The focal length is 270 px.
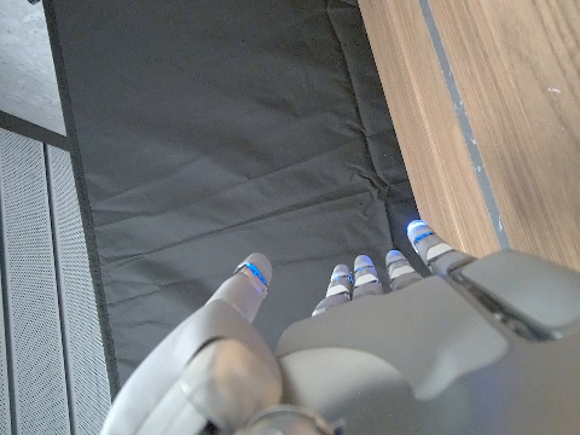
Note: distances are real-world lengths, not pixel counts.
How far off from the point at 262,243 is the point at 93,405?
4.400 ft

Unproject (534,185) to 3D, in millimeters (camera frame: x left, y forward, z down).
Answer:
(-161, 166, -19)

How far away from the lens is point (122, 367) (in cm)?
70.5

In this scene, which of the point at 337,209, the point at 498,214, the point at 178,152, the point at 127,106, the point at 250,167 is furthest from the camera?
the point at 127,106

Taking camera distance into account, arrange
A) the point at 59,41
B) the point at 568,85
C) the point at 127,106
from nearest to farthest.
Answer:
the point at 568,85 → the point at 127,106 → the point at 59,41

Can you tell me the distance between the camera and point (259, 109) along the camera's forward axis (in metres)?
0.640

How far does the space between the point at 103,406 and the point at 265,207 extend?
1413 mm

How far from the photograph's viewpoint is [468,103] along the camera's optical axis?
0.226 metres

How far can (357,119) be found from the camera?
57.1 cm

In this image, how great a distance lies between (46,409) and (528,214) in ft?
5.533

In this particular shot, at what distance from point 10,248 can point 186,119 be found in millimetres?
1098

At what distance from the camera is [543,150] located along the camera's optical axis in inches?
5.99

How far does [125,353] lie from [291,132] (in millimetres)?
665

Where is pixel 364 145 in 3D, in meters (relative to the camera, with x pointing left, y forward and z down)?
(-0.158, 0.562, -0.139)

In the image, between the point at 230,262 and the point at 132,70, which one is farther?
the point at 132,70

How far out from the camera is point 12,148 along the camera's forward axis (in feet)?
4.324

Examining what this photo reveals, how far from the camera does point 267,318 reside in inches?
23.62

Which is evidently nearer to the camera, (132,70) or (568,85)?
(568,85)

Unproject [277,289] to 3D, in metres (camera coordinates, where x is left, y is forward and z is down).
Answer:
(0.027, 0.599, 0.149)

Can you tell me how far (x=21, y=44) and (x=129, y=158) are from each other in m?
0.763

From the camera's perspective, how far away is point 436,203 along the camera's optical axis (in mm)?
369

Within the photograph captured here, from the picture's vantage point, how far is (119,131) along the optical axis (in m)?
0.754
